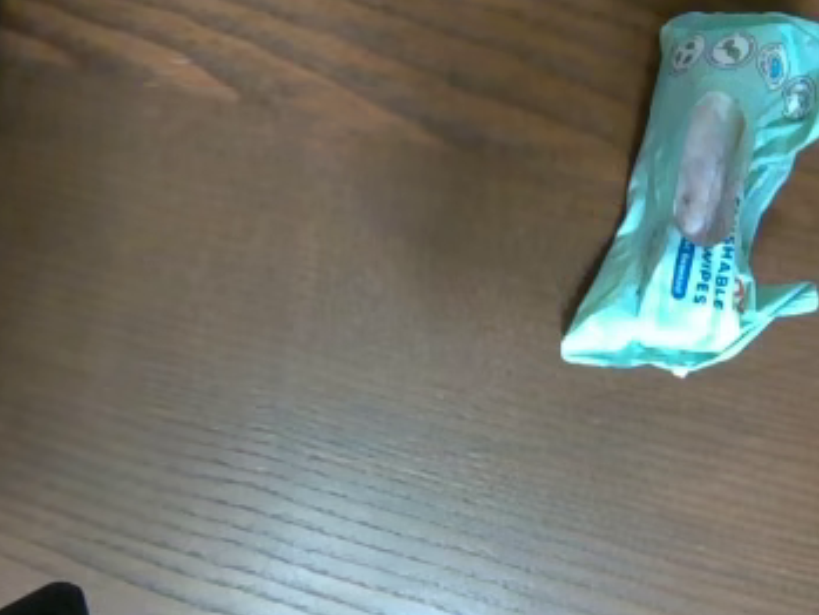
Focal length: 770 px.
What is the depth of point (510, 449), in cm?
27.2
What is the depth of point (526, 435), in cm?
27.1
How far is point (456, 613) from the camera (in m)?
0.274
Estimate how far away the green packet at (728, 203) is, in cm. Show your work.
True size ≈ 11.0 cm
Edges: (675, 371), (788, 18)
Size in the image = √((788 - 675)² + (371 - 18)²) = 371 px
Distance from the camera = focal length × true size / size in the image = 770 × 11.0 / 371 = 22.8 cm
